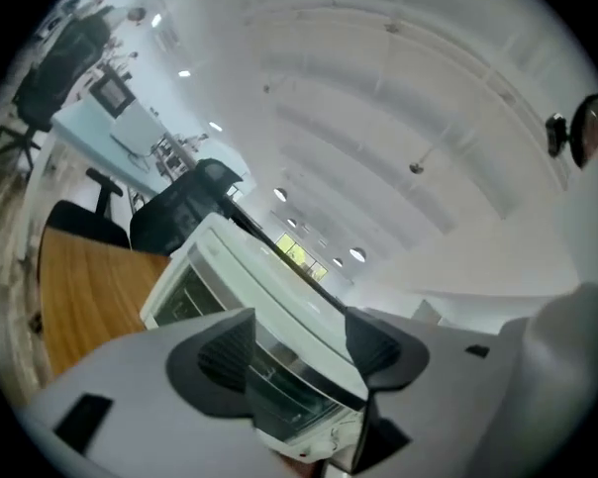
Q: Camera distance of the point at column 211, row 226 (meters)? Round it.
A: It's roughly 0.2 m from the lens.
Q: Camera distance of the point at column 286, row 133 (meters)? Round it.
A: It's roughly 4.0 m from the lens.
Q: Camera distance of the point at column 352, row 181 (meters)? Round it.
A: It's roughly 3.7 m from the lens.
